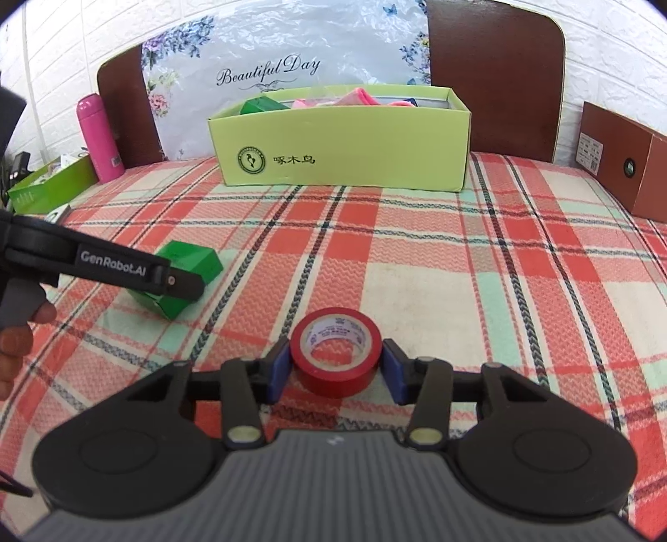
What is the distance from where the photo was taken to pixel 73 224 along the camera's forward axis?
34.5cm

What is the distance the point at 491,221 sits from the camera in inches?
10.18

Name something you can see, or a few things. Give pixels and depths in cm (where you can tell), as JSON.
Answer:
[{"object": "red tape roll", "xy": [335, 352], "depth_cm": 14.7}, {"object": "lime-green open carton", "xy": [342, 141], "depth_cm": 28.7}, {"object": "green box", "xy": [50, 187]}, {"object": "floral plastic bag", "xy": [267, 70], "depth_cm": 38.7}, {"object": "brown box", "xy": [625, 158]}, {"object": "pink bottle", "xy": [97, 136], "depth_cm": 43.8}]

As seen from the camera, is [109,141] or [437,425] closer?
[437,425]

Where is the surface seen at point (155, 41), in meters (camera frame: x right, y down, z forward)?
(-0.314, -0.401, 0.365)

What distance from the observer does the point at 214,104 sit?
43.3 centimetres

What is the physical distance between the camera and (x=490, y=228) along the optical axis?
0.251 metres

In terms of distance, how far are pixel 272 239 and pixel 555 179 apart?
0.352m

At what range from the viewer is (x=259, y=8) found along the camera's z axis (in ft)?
1.061

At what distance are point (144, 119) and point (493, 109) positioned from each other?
0.608 metres

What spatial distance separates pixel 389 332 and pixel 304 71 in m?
0.388

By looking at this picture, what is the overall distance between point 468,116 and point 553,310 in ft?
0.600

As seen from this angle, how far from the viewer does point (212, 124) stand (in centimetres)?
29.8

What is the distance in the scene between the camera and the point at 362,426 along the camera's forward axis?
0.435ft

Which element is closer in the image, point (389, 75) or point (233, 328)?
point (233, 328)

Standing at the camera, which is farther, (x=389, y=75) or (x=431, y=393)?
(x=389, y=75)

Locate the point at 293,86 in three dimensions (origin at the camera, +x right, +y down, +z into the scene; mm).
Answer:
(-60, -271, 397)

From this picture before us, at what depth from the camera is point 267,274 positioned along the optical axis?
22.2 centimetres
